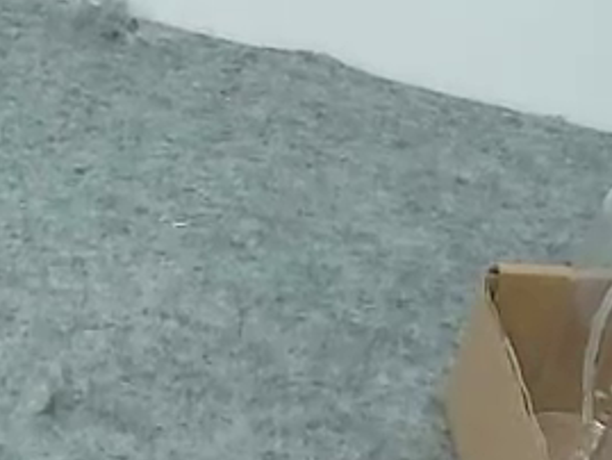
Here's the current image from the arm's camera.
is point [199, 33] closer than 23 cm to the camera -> no
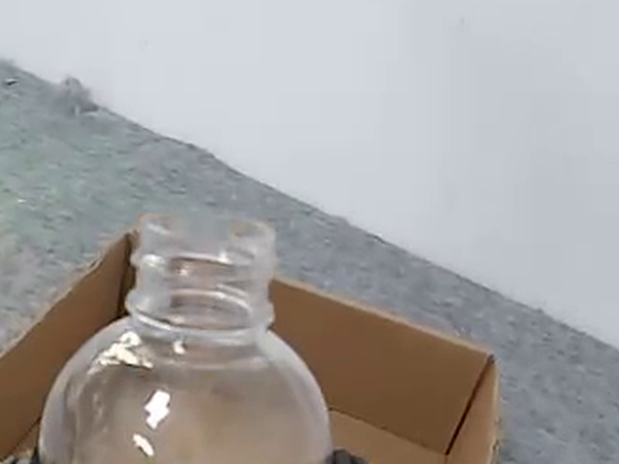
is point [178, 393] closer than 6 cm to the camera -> no
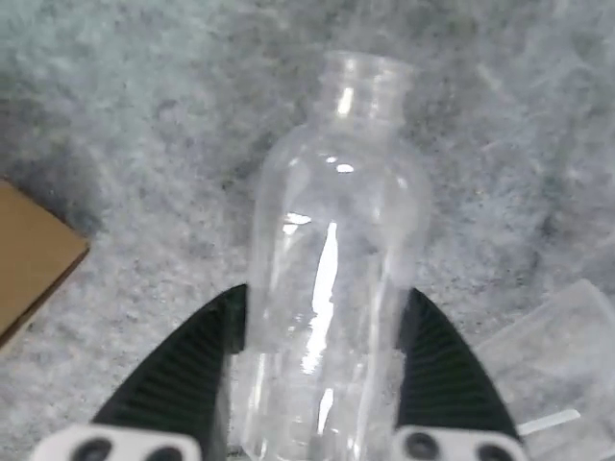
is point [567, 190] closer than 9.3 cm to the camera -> no
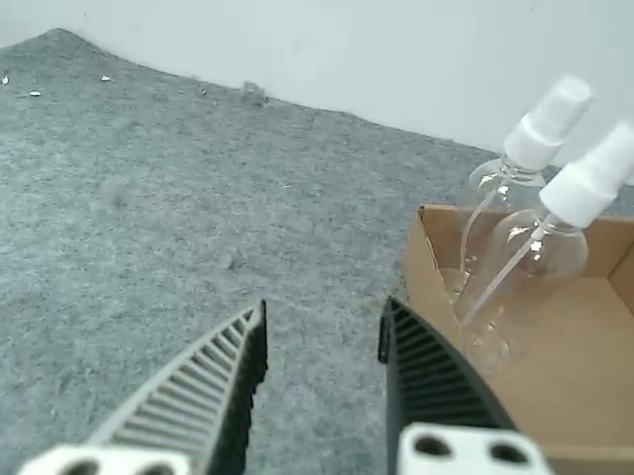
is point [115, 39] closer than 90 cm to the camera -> yes
